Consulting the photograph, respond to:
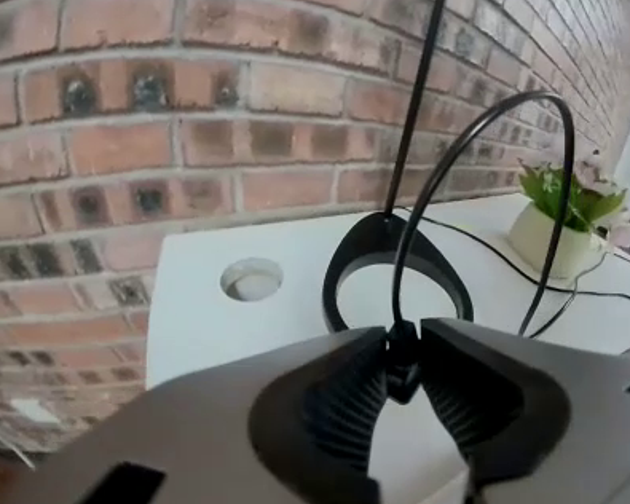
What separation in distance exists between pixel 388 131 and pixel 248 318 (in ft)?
0.905

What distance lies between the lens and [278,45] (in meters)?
0.194

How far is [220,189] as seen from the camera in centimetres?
27.4

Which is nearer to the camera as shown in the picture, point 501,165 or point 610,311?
point 610,311

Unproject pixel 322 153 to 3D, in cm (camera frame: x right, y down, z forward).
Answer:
(0.6, -11.9, 28.4)

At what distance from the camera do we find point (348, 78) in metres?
0.232

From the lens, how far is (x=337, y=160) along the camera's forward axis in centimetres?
29.5

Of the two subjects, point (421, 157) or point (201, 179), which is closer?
point (201, 179)

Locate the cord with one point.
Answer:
(482, 122)

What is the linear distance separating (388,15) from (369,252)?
281 millimetres

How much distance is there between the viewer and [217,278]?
0.239 m

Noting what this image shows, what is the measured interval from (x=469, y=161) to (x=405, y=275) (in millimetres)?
307

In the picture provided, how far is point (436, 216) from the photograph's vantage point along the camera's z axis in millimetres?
360

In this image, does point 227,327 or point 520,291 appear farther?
point 520,291

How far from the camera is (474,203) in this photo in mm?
418

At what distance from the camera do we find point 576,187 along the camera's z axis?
0.573ft

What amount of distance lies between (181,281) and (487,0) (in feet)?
1.800

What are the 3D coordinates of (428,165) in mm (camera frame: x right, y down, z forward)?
(182, -142, 347)
